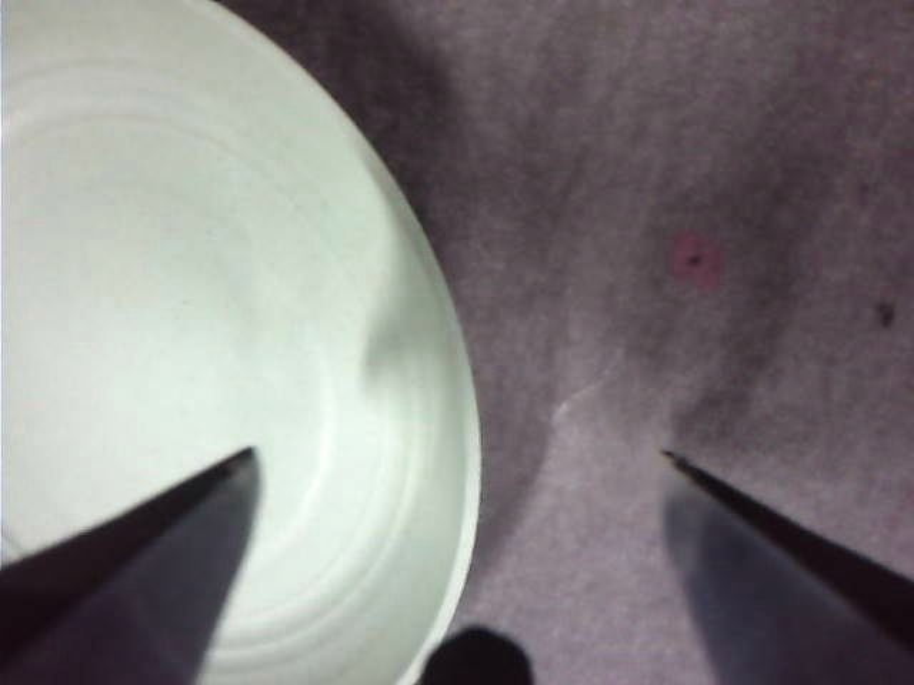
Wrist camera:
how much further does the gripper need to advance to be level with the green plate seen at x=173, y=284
It's 45 mm.
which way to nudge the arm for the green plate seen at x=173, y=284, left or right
Hmm, left.
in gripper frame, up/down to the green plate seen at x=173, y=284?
Should be 26 mm up.
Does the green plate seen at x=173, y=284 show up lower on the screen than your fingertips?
No.
